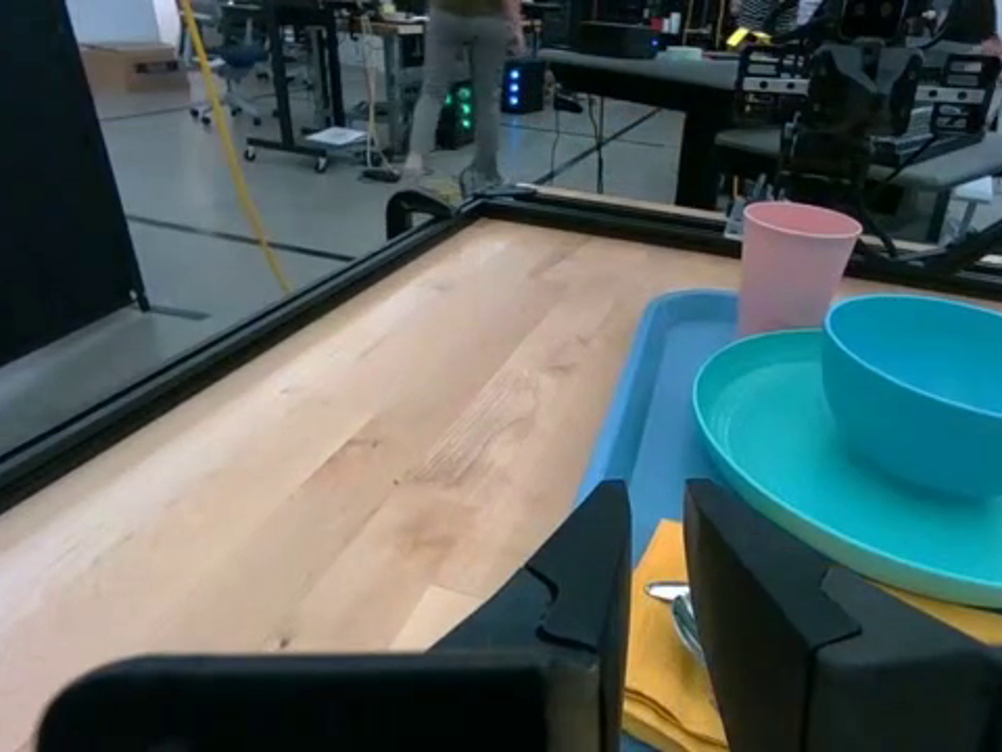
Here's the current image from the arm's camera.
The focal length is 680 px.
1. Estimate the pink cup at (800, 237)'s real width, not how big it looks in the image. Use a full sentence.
From the image, the width of the pink cup at (800, 237) is estimated at 67 millimeters.
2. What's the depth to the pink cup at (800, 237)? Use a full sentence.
The estimated depth of the pink cup at (800, 237) from the camera is 452 millimeters.
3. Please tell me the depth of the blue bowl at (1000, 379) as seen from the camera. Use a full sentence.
Measured from the camera, the blue bowl at (1000, 379) is 402 millimeters away.
